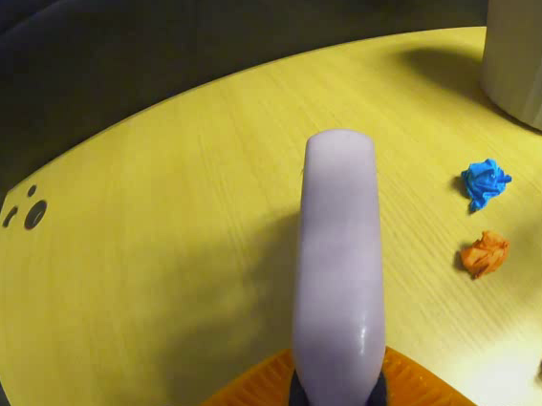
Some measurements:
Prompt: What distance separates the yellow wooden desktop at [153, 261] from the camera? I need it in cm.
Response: roughly 23.7 centimetres

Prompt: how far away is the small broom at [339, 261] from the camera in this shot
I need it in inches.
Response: roughly 4.3 inches

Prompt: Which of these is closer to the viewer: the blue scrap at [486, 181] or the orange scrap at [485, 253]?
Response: the orange scrap

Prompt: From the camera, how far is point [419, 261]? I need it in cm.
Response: roughly 18.7 centimetres

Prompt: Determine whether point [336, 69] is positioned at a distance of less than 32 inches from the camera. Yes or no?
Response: yes

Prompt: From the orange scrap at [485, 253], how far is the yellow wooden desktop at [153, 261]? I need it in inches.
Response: roughly 9.9 inches

